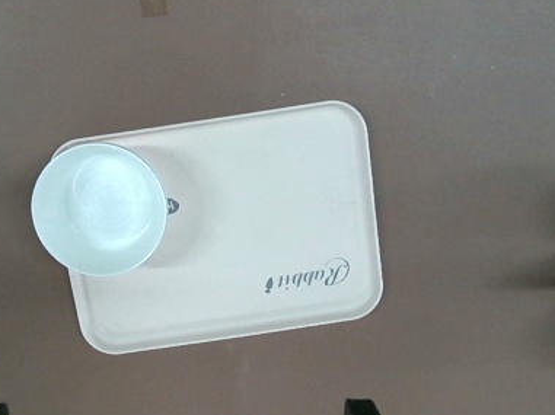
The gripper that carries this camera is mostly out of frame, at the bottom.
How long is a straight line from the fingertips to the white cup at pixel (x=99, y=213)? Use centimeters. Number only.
39.1
